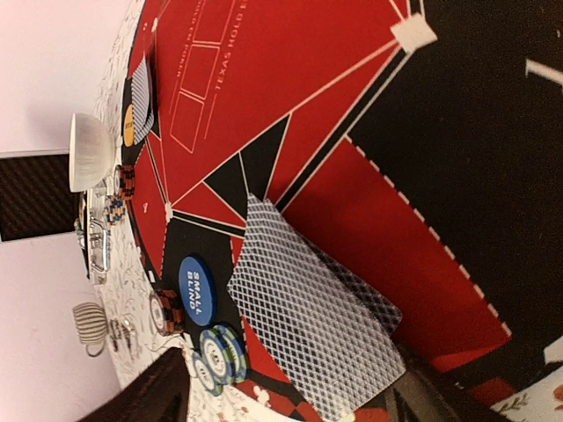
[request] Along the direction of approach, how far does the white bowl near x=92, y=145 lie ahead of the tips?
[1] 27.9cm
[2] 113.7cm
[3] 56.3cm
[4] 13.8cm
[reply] 1
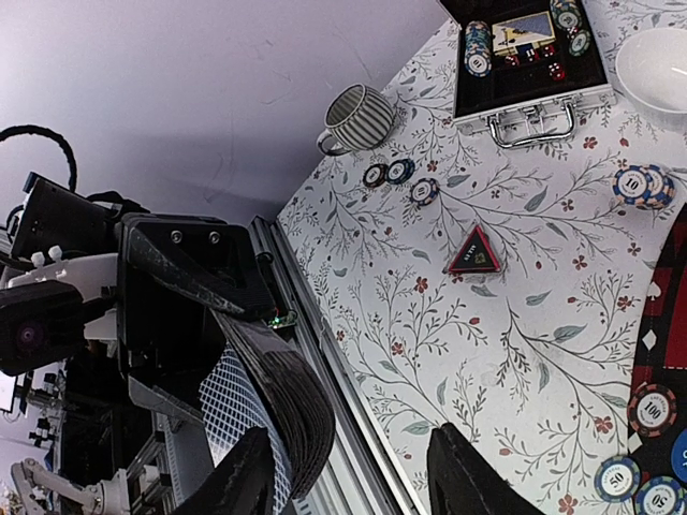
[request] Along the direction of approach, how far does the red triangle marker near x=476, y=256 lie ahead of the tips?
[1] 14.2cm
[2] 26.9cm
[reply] 2
